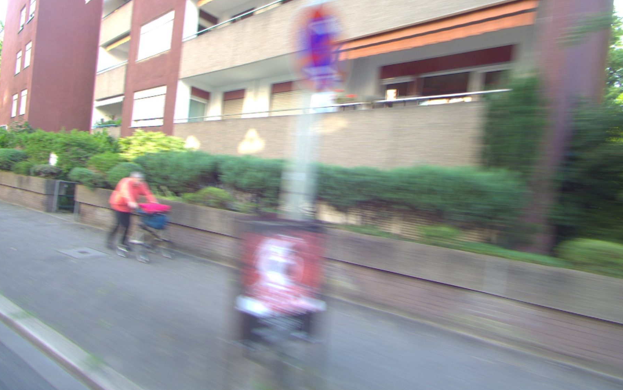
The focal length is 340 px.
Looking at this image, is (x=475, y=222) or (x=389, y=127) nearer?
(x=475, y=222)

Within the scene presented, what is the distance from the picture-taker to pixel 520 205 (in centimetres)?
436

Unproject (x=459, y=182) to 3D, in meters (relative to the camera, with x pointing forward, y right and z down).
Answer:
(4.21, 1.81, -0.14)

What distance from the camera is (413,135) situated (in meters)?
6.17

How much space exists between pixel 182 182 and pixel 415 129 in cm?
453

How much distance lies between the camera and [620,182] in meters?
5.30

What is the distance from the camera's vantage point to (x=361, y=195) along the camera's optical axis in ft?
15.5

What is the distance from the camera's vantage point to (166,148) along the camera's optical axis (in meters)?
8.23

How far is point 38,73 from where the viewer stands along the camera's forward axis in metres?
19.4

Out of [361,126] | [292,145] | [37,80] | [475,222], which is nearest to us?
[475,222]

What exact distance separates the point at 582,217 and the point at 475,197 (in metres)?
2.72

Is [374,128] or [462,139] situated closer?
[462,139]

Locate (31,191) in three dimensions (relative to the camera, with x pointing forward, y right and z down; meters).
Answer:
(9.78, -8.15, -0.11)

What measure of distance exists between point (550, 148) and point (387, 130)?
258 cm

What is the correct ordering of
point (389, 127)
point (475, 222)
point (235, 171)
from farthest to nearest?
point (389, 127)
point (235, 171)
point (475, 222)

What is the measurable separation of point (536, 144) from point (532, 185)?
0.50 meters

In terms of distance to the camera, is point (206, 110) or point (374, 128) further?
point (206, 110)

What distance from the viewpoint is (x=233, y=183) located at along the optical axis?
597cm

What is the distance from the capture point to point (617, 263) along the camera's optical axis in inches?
130

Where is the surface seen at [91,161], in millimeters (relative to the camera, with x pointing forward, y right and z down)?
(8519, -5546, -818)

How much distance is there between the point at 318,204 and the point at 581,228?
4.17 metres

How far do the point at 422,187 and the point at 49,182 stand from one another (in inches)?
401

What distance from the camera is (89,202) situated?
8.13 meters
